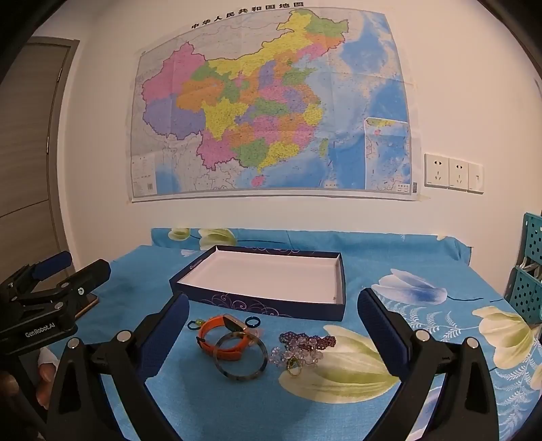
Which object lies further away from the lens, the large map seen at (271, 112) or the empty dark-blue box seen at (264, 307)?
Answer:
the large map
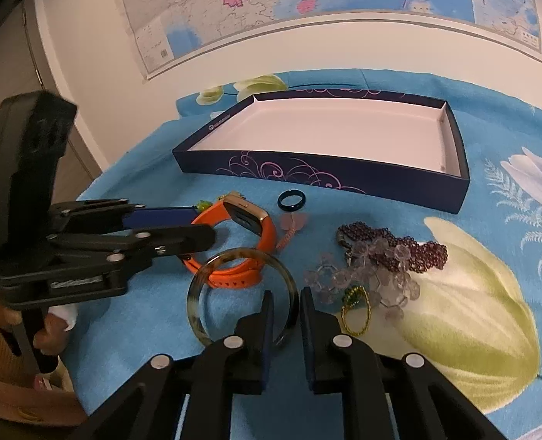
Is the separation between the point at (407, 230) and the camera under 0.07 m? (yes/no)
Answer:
no
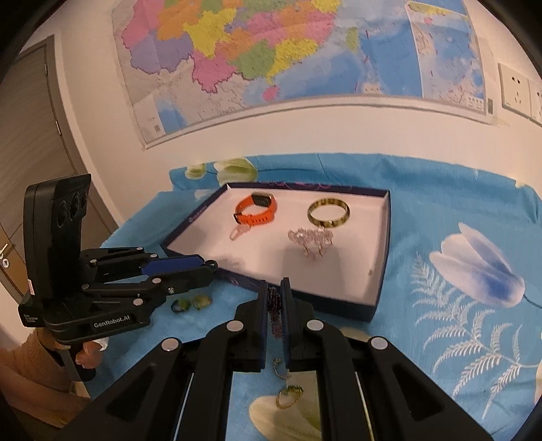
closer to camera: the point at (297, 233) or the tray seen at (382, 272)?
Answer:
the tray seen at (382, 272)
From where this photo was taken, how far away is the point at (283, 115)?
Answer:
~0.355 m
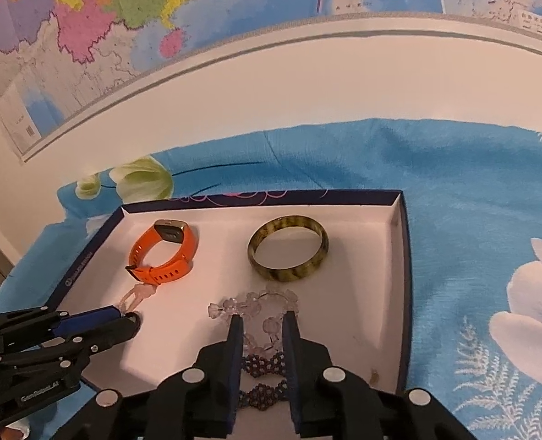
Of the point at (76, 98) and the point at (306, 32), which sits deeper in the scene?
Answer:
the point at (76, 98)
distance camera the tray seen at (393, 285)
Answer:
~0.164 m
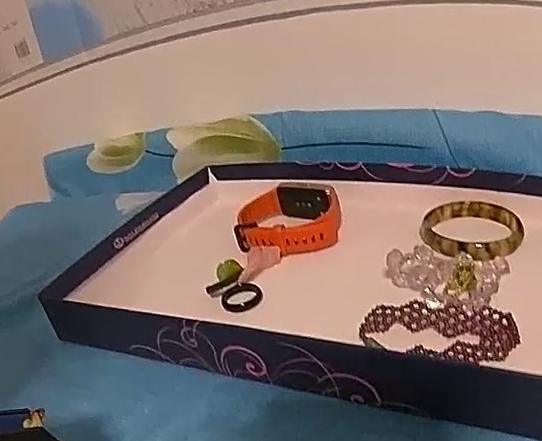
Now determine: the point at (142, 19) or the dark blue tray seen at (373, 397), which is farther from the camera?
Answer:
the point at (142, 19)
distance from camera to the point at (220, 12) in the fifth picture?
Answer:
~0.458 m
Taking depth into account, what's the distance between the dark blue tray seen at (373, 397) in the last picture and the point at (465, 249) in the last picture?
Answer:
~0.120 m
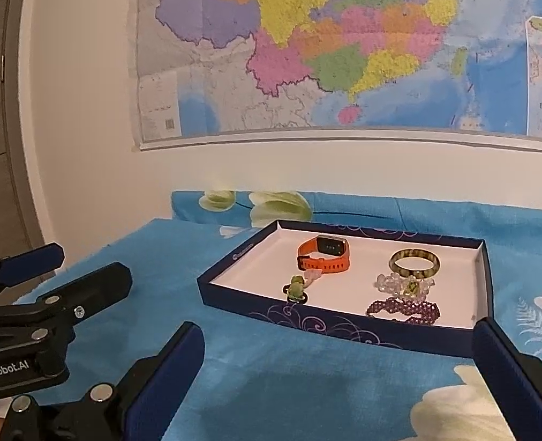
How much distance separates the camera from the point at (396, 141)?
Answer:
~0.465 m
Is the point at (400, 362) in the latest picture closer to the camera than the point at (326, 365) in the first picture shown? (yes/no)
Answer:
no
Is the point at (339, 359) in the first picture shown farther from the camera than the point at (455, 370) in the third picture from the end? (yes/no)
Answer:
yes
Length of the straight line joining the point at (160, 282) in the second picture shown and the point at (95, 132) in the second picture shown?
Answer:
~1.253 m
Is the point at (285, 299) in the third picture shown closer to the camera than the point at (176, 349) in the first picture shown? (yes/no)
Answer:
yes
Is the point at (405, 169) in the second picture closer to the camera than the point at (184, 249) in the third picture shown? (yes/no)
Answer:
yes
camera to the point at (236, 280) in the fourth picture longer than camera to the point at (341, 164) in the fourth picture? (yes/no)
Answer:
no
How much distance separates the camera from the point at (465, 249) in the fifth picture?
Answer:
~0.271 m
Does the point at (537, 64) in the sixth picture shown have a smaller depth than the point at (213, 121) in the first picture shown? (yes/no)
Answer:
yes
